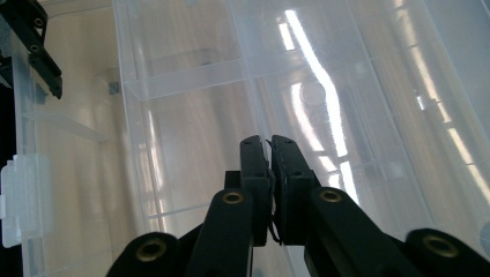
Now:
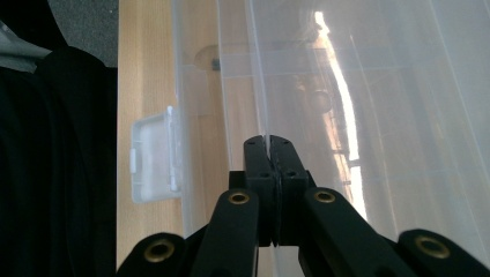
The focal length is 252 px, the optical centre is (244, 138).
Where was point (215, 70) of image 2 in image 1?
[113, 94]
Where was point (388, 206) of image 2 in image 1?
hidden
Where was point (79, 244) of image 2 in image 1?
out of view
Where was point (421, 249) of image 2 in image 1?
on the gripper
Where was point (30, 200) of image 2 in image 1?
out of view
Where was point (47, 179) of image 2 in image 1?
out of view
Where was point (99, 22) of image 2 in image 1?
hidden
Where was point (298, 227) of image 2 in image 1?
on the gripper
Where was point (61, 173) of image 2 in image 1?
out of view
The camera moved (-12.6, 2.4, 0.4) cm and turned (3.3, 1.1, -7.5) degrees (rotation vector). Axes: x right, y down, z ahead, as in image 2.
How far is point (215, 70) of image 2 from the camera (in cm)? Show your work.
Match in image 1: (113, 94)
Lens distortion: small
With the camera's turn undone = (113, 94) rotated by (-3.3, -1.1, 7.5) degrees = (114, 91)
Shift in x = 114 - 215 = -101 px
Pixels from centre = 114 - 244 = -130 px
Depth = (focal length * move right - pixels from centre * move ahead) / shift = (252 * (-12.6) - (-130) * 0.4) / (-101) = (-3175.2 - (-52)) / (-101) = -3123.2 / (-101) = 30.9 cm
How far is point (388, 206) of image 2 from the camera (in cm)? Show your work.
Match in image 1: hidden, so can't triangulate
Depth ~ 22.9 cm
